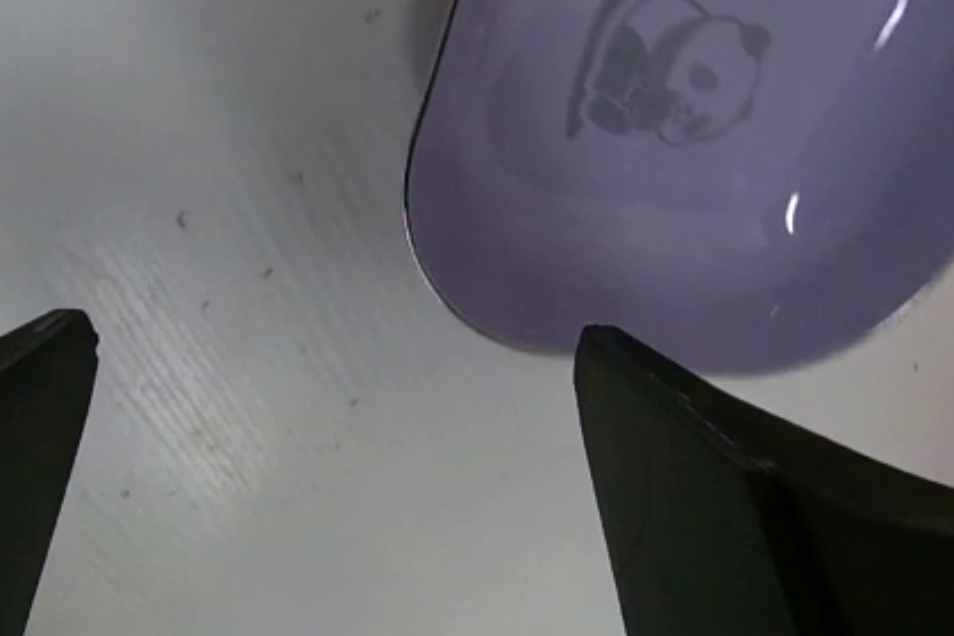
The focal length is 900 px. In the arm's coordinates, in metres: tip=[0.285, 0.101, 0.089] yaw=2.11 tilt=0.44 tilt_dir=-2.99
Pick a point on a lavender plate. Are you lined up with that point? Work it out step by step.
Lavender plate: at (771, 17)
Where the gripper would land: (287, 157)
Error right in the image ~ 0.118 m
Error up in the image ~ 0.032 m
Image right, in the arm's axes = (cos(yaw), sin(yaw)) = (cos(2.11), sin(2.11)) = (-0.513, 0.858)
Image up, in the arm's axes = (-sin(yaw), cos(yaw)) = (-0.858, -0.513)
Move = error right * image right + error up * image up = 0.118 * (-0.513, 0.858) + 0.032 * (-0.858, -0.513) = (-0.088, 0.085) m
New position = tip + move = (0.285, 0.101) + (-0.088, 0.085) = (0.197, 0.186) m
Length of the move = sqrt((-0.088)**2 + 0.085**2) = 0.122 m
Lined up (within 0.02 m)? 0.122 >= 0.02, so no
